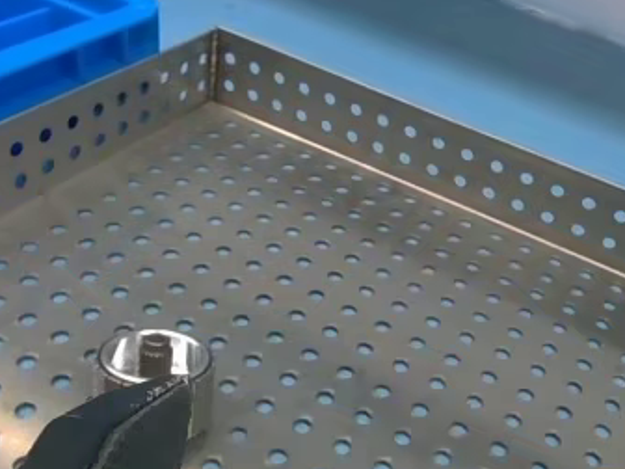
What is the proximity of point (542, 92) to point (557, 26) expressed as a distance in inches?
5.47

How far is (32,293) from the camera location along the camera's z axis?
0.29 m

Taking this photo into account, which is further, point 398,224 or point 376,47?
point 376,47

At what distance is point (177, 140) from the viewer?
39.9cm

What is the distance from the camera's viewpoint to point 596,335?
0.32 m

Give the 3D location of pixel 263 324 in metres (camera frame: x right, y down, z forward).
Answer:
(-0.020, 0.037, 0.297)

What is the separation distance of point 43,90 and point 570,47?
0.42 m

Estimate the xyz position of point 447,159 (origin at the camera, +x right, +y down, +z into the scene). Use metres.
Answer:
(0.069, -0.038, 0.380)

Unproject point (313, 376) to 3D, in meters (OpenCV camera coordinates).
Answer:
(0.000, 0.055, 0.278)

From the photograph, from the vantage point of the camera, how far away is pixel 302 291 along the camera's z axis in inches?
12.46

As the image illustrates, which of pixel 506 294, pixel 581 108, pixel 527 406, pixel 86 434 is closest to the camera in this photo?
pixel 86 434

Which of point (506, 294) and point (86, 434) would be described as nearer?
point (86, 434)

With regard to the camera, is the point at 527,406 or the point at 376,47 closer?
the point at 527,406

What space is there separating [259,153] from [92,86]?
9.5 centimetres

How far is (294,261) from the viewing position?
332 mm

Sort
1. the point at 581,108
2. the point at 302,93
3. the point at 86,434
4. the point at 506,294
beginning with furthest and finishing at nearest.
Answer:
the point at 581,108
the point at 302,93
the point at 506,294
the point at 86,434

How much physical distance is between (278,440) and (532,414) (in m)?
0.10

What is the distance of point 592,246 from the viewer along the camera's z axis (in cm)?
36.1

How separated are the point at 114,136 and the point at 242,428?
0.588 feet

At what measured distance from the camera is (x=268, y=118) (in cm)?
42.3

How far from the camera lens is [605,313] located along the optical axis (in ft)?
1.09

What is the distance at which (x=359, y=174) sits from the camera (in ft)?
1.32

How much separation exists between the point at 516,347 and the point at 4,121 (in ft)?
0.74
